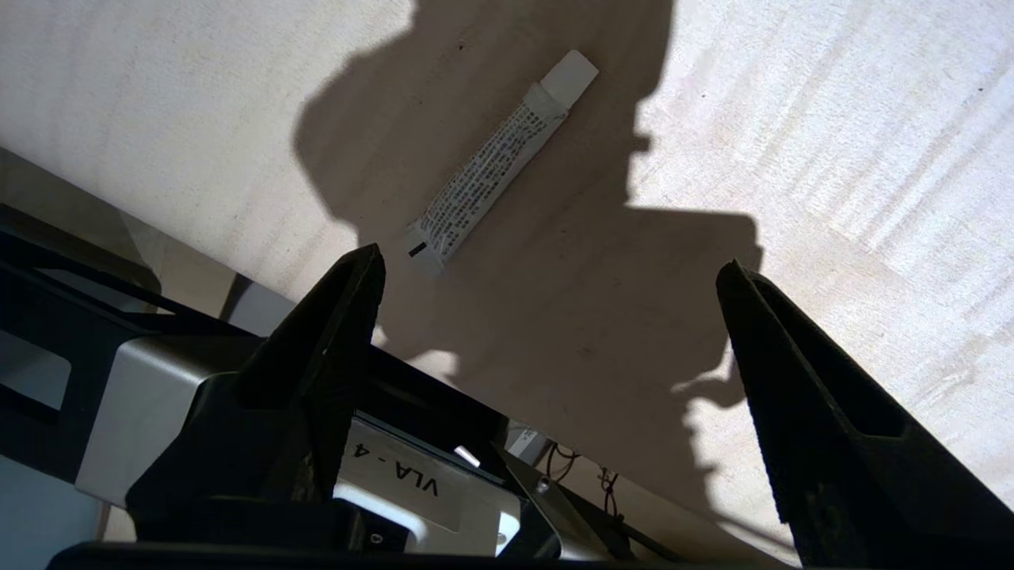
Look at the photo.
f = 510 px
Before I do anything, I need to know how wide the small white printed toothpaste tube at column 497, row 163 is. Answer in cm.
1.2 centimetres
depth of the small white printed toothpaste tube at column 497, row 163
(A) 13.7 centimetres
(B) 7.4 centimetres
A
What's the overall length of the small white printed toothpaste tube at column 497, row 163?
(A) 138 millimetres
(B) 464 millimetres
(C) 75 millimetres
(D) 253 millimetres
C
